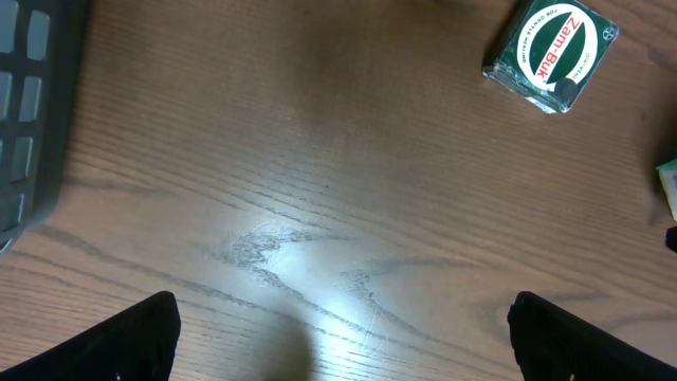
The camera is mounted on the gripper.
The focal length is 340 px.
need to line up on the small green Zam-Buk box at (547,54), how much each way
(in cm) Reply in plain English.
Go 13.7 cm right and 5.4 cm up.
How far must the jaws travel forward to reach the level of the small green Zam-Buk box at (547,54)? (in cm) Reply in plain English.
The small green Zam-Buk box at (547,54) is 17.1 cm ahead.
